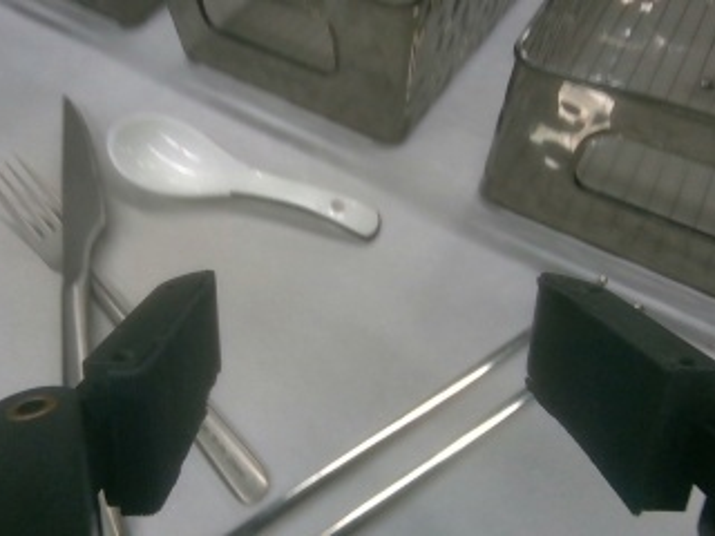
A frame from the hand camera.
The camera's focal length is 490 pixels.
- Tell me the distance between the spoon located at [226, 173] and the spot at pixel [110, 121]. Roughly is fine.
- about 8 cm
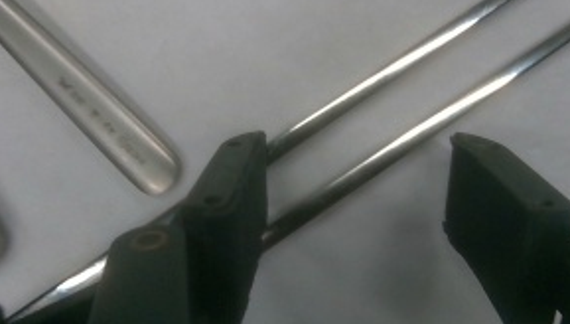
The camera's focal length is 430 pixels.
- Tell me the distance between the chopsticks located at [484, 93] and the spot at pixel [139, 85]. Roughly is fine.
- about 9 cm
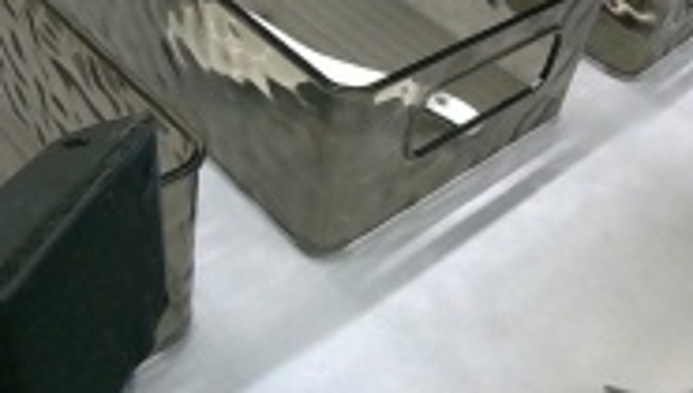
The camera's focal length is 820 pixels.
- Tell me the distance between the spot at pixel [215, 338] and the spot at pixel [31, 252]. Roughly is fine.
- about 20 cm
